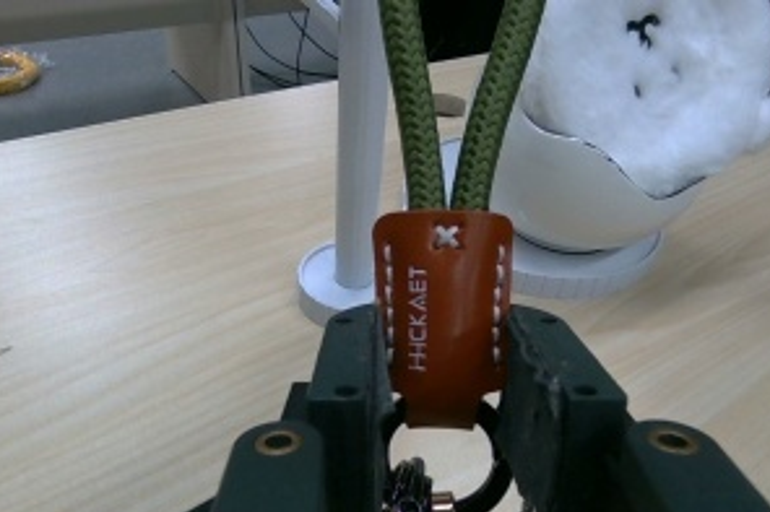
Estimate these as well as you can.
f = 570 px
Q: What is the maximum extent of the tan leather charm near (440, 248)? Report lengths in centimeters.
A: 3.4cm.
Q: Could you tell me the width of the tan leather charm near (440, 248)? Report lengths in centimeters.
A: 1.9cm.
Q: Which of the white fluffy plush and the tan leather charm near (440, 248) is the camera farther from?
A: The white fluffy plush.
